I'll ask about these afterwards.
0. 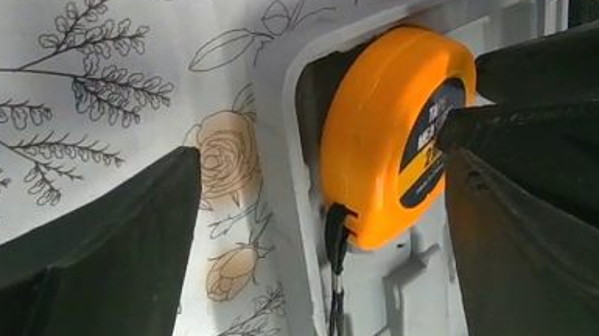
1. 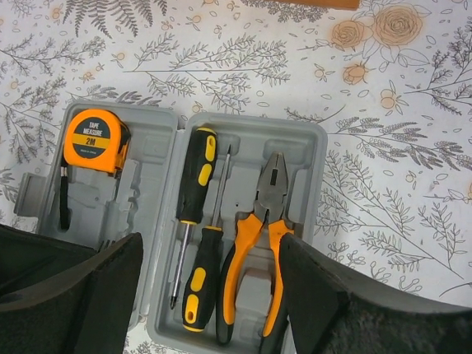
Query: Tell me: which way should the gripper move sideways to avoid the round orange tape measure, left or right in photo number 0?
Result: left
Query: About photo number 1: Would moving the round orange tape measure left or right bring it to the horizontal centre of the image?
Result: right
